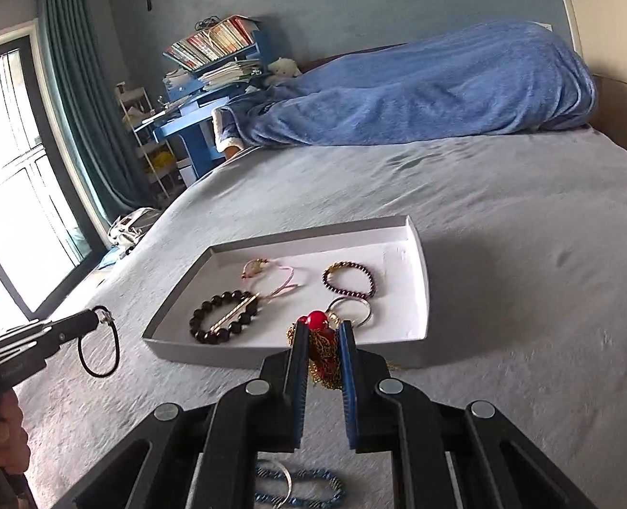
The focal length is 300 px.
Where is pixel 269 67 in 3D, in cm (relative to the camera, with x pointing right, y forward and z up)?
(-26.4, 146.2, 109.4)

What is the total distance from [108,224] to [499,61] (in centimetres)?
230.3

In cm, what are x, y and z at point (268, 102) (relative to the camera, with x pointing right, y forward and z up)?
(-19.3, 111.8, 64.2)

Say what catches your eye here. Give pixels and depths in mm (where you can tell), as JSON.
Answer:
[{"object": "pink cord bracelet", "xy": [277, 277]}, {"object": "silver ring", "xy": [290, 482]}, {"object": "shallow white tray", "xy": [416, 253], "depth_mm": 294}, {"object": "dark braided bracelet", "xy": [349, 277]}, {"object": "black bead bracelet", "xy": [214, 310]}, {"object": "metal charm", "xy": [99, 348], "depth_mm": 340}]

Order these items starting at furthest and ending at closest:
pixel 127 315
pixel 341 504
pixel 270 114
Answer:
pixel 270 114, pixel 127 315, pixel 341 504

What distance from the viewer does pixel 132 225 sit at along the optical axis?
1.530 m

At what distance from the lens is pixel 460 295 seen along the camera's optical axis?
0.864ft

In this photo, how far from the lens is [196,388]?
25.2 centimetres

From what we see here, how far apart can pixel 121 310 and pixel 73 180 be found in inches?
73.91

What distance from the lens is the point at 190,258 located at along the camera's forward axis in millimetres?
499

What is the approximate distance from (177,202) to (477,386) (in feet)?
2.606

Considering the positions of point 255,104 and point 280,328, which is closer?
point 280,328

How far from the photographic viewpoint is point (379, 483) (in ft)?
0.473

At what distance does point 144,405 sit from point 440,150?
76.0cm

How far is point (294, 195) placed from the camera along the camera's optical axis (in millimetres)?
611

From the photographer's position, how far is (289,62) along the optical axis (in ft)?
4.729

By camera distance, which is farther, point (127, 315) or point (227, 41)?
point (227, 41)

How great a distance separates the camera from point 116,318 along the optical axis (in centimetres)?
39.4
